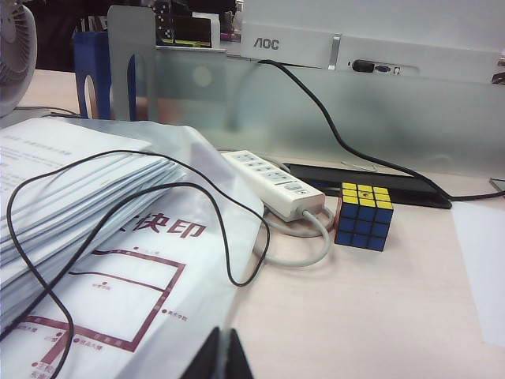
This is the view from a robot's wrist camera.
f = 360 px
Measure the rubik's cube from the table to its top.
roughly 5.7 cm

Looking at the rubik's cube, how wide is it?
roughly 5.7 cm

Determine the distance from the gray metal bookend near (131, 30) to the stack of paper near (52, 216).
roughly 34.5 cm

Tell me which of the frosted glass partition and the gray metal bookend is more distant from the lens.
the frosted glass partition

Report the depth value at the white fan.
roughly 61.5 cm

